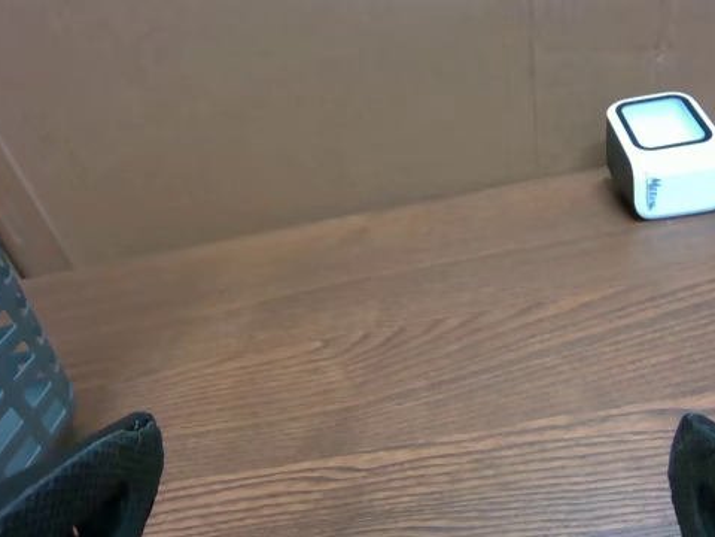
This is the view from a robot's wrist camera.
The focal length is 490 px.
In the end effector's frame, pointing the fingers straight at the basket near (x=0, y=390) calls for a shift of 23.0 cm to the left and 10.8 cm down.
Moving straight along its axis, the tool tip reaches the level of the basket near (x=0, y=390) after 14.2 cm.
